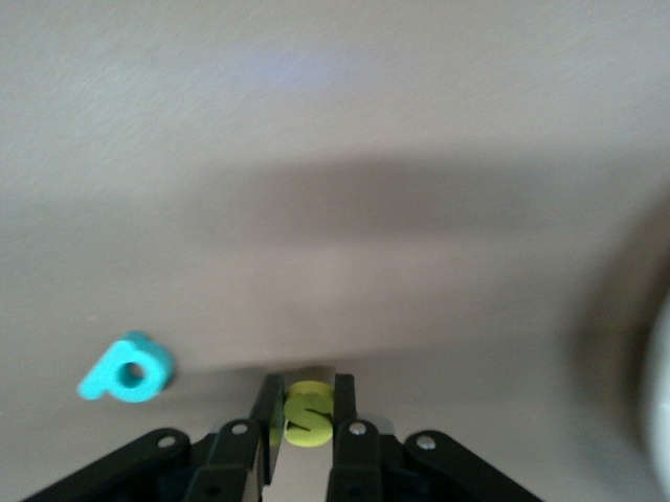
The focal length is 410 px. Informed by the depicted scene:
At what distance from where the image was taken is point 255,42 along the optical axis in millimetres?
135

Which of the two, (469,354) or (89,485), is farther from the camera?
(469,354)

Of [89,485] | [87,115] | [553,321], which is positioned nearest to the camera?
[89,485]

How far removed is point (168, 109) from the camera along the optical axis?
14.0 centimetres

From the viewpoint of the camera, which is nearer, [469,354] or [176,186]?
[176,186]

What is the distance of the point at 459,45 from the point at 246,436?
0.467 feet

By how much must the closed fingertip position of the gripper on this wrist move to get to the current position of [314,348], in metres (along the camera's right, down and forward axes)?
(0.001, -0.021, 0.001)

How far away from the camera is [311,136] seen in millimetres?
144

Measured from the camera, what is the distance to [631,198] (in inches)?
6.02

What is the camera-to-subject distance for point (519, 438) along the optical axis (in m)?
0.18

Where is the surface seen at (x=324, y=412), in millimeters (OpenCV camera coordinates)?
(-5, 57, 144)

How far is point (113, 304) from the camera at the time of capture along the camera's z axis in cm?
15.7

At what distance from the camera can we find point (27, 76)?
13.5cm

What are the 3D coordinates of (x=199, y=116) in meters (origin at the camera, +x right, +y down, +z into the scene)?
(-0.048, -0.048, 0.141)

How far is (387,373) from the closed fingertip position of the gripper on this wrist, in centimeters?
3.3

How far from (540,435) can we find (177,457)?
6.03 inches

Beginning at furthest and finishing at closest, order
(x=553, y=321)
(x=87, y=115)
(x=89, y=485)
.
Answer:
(x=553, y=321) > (x=87, y=115) > (x=89, y=485)

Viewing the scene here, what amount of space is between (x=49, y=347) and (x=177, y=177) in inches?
3.48

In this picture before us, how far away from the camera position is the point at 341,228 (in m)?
0.15

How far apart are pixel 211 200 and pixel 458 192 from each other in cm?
9.1

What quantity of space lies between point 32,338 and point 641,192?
24.3 centimetres

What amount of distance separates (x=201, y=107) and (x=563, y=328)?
16.4 cm

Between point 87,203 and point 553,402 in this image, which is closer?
point 87,203

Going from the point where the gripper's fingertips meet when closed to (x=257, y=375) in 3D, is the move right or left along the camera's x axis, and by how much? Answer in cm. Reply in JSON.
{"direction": "left", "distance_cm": 2.2}

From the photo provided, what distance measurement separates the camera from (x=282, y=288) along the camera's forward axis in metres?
0.16

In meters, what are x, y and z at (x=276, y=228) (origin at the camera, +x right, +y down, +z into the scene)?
(-0.023, -0.009, 0.152)

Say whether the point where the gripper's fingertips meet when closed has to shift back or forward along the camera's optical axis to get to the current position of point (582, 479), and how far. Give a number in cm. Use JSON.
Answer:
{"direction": "forward", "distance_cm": 2.0}
